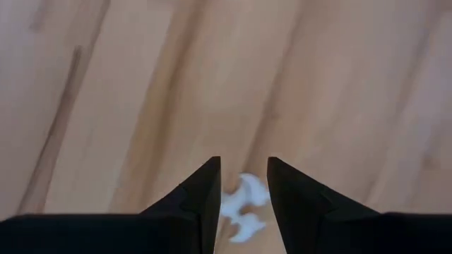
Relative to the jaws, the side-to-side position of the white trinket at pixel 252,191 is 0.01 m to the right.
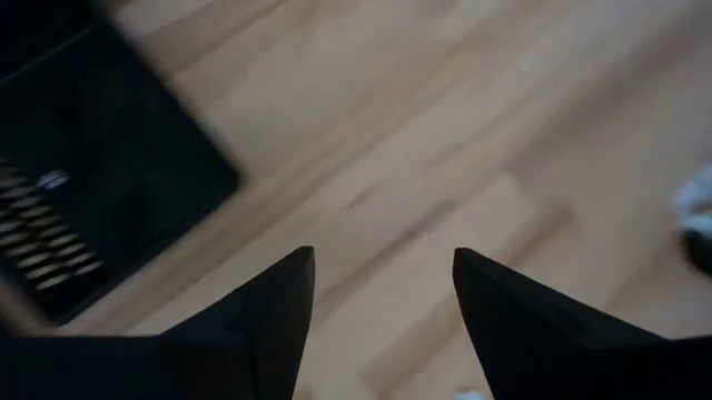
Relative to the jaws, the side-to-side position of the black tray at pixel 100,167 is 0.16 m to the left.
